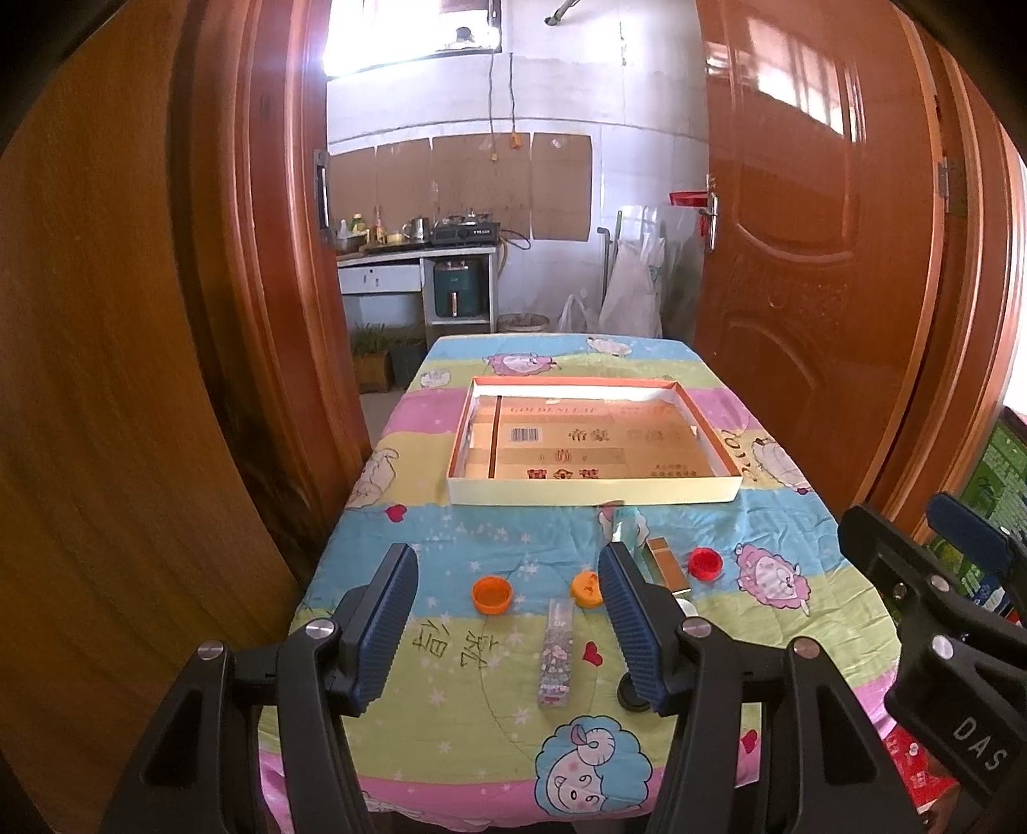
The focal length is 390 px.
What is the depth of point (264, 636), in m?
0.25
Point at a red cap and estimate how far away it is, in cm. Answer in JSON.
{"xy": [704, 560], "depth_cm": 30.1}
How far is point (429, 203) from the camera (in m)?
1.92
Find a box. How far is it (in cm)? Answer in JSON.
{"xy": [569, 441], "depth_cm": 45.9}
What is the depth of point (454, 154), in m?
1.76
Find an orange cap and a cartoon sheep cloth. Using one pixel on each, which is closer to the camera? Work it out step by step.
Orange cap: pixel (490, 595), depth ≈ 28.7 cm
Cartoon sheep cloth: pixel (590, 768), depth ≈ 17.7 cm
Depths: 17.7 < 28.7
Answer: cartoon sheep cloth
